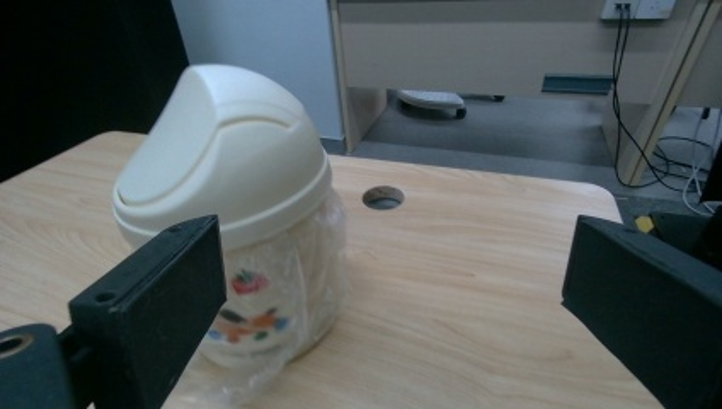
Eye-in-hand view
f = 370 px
The spot at (634, 106) — depth?
A. 40.5 feet
B. 19.1 feet
C. 9.0 feet
D. 4.2 feet
D.
what depth is the spot at (404, 109) at
A. 7.0 feet
B. 11.0 feet
C. 4.5 feet
A.
At what distance from the camera does the spot at (390, 145) appear?
A. 5.9 feet
B. 8.7 feet
A.
How far from the camera would you say the spot at (404, 205) is?
A. 1.4 feet
B. 1.0 feet
A.
